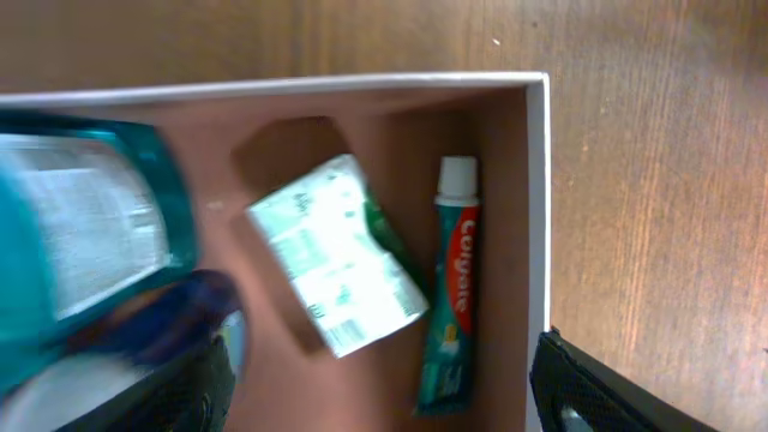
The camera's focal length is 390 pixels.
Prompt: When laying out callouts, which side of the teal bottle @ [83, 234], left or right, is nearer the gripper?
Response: right

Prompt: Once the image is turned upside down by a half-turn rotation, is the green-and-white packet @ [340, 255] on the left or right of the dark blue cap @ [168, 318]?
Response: left

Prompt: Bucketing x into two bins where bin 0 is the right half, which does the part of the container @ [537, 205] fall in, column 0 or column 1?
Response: column 0

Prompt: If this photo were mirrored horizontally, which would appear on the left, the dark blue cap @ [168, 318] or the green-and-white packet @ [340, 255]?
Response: the green-and-white packet

